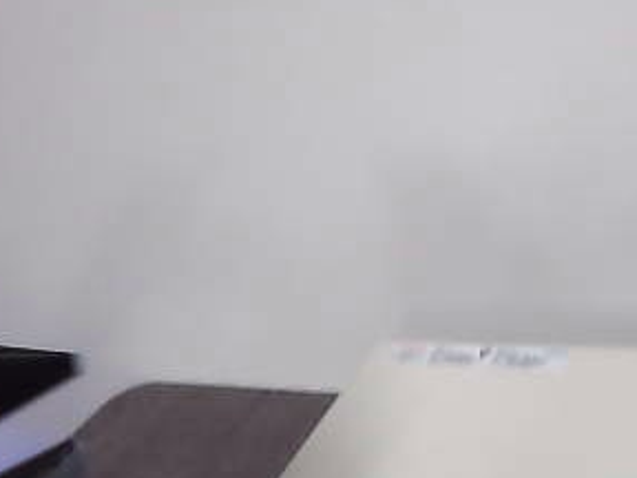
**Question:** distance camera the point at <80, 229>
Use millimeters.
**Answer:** 1205

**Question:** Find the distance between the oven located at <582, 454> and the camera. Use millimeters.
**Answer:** 608

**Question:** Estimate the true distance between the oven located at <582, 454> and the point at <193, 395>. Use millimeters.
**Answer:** 697

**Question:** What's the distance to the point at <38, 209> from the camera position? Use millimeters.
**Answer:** 1221

